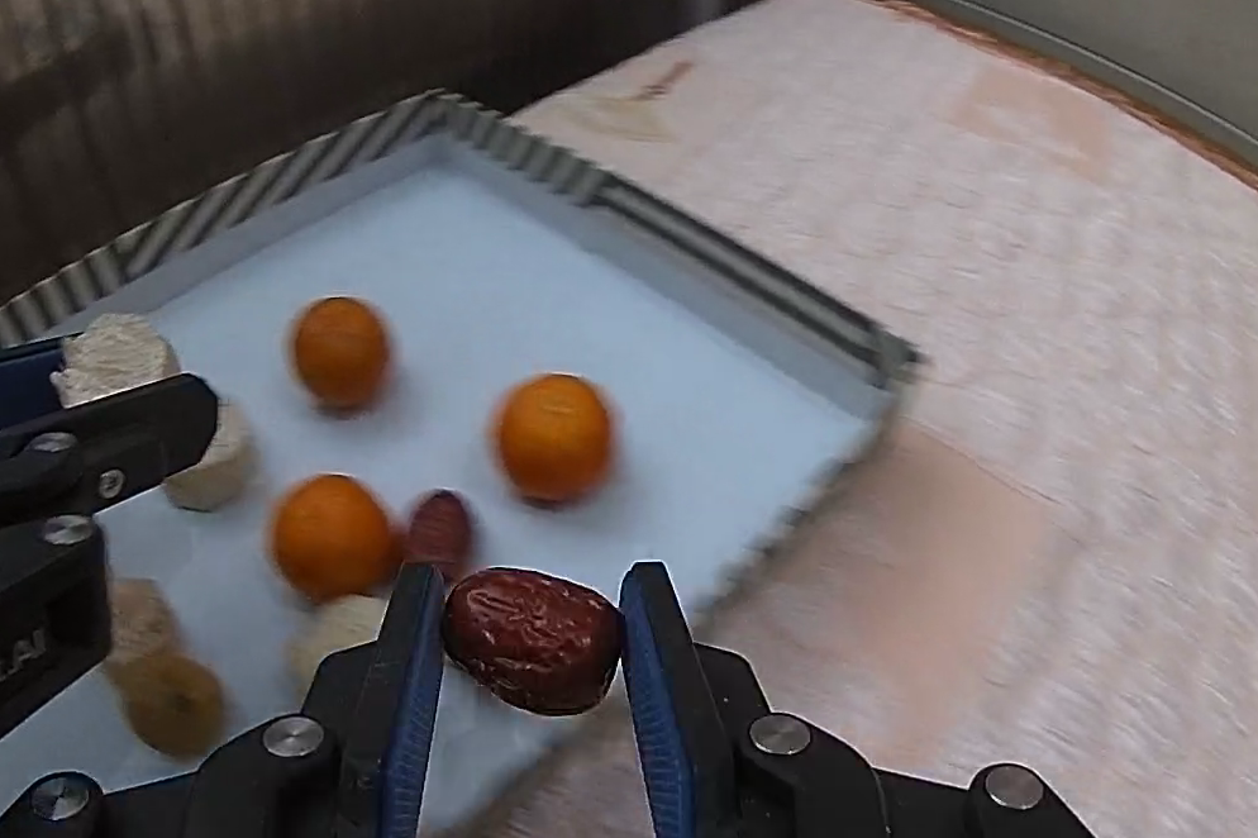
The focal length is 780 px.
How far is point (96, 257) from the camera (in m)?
0.25
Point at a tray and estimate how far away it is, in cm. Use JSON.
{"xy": [508, 260], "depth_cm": 28.6}
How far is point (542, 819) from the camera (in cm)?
15.5
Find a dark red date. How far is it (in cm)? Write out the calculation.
Position in the image: (543, 642)
Edges: (445, 612), (614, 668)
Size in the image = √((614 − 445)² + (668 − 612)²) = 178 px
Real size ≈ 2.6 cm
Distance = focal length × real size / size in the image = 780 × 2.6 / 178 = 11.4 cm
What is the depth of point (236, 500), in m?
0.22
